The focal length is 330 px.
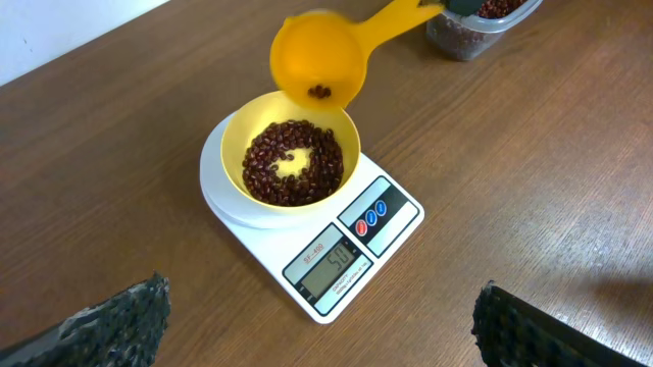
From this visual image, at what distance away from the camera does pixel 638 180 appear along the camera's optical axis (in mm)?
376

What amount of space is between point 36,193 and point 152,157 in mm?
122

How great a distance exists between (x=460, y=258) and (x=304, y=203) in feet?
0.546

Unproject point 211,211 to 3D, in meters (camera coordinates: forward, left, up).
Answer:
(0.345, 0.120, -0.028)

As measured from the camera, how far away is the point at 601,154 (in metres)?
0.390

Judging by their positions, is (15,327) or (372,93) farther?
(372,93)

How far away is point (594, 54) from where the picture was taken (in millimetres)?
465

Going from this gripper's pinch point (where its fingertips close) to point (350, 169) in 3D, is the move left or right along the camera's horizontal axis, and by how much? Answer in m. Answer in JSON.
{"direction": "right", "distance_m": 0.022}

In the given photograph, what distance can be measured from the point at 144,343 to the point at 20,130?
44.4 cm

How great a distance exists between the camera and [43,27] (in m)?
0.403

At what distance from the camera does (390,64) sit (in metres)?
0.444

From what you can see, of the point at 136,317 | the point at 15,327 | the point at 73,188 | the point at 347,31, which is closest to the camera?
the point at 136,317

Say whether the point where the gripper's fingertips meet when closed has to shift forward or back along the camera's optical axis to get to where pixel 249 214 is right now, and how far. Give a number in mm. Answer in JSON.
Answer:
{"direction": "forward", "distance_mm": 209}

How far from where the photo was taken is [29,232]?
33.0cm

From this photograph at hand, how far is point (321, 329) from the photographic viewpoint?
29.8 centimetres

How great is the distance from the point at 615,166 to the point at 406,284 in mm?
295

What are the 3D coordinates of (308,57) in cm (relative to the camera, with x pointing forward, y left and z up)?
(23.3, 1.3, 8.9)

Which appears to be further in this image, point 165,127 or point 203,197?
point 165,127

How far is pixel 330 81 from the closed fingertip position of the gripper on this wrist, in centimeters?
17.8

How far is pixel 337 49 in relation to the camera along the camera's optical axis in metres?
0.224

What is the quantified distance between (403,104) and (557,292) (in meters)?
0.260

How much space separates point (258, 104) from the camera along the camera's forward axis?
313 millimetres

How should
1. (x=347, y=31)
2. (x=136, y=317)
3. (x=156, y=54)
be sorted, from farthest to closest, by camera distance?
1. (x=156, y=54)
2. (x=347, y=31)
3. (x=136, y=317)

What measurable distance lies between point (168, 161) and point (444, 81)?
0.355 m

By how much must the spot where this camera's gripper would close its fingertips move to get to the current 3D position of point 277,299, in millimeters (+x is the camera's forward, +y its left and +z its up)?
(214, 46, -74)

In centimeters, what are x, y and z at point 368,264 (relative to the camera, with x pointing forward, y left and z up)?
(31.1, -3.9, -7.5)

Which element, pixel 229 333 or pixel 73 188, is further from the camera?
pixel 73 188
